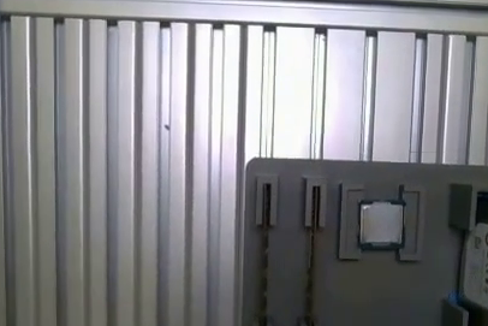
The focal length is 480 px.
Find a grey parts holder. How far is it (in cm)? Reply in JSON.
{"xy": [375, 295], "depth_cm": 37.6}
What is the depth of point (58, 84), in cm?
36.3
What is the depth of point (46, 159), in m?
0.364
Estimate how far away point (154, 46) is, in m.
0.360
